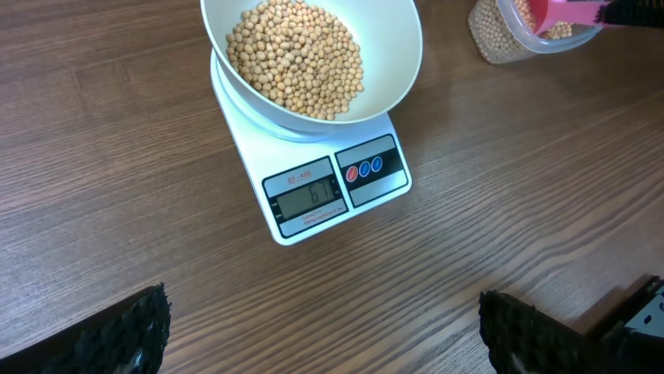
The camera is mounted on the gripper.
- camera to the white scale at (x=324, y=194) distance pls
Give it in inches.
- 12.1 inches
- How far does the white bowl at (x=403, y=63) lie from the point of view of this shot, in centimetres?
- 27.8 centimetres
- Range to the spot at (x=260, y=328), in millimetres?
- 286 millimetres
